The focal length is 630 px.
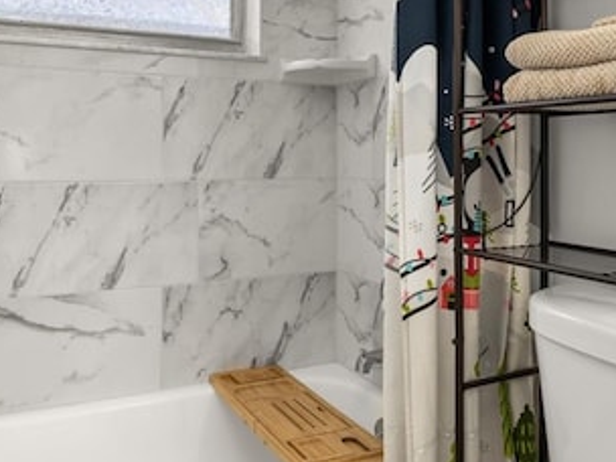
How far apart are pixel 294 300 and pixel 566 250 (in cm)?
93

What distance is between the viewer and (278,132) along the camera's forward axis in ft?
6.56

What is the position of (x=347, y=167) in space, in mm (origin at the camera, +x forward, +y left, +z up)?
(2062, -125, 215)

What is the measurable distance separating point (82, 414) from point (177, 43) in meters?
1.12

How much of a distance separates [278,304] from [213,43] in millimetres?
869

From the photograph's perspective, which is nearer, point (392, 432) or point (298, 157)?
point (392, 432)

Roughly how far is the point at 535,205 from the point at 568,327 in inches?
16.7

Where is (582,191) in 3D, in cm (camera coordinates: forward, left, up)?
(138, -58, 9)

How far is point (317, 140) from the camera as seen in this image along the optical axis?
6.79ft

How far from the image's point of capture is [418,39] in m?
1.25

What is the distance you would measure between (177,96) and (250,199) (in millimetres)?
397

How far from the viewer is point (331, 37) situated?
207cm

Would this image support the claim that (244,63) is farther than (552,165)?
Yes

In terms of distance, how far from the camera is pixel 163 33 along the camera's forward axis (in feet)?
6.12

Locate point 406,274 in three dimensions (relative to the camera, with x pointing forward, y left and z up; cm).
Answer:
(131, -20, -8)

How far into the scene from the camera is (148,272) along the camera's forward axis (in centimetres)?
186

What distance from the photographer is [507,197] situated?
1.36 m

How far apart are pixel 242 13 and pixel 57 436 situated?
138 centimetres

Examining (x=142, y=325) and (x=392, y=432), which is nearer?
(x=392, y=432)

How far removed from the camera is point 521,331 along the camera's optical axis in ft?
4.56

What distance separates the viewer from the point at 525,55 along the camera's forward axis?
1114 mm
